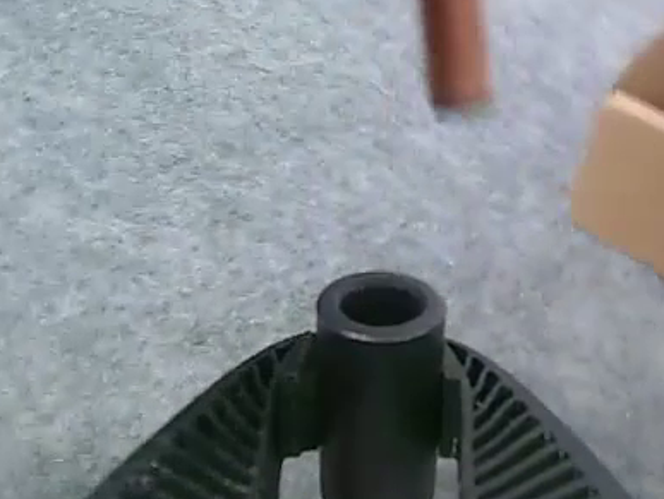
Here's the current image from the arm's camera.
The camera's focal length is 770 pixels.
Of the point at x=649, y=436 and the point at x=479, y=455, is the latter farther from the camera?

No

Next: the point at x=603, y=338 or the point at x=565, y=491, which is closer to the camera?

The point at x=565, y=491 is closest.

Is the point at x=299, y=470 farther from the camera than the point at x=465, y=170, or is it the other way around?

Looks like the point at x=465, y=170.

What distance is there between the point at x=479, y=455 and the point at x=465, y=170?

They're about 254 mm apart.

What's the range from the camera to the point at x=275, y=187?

The camera is 340 mm from the point at x=275, y=187.

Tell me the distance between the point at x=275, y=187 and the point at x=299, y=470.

I'd say 129 mm.

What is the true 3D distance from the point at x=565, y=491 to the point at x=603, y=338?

I get 206 mm.

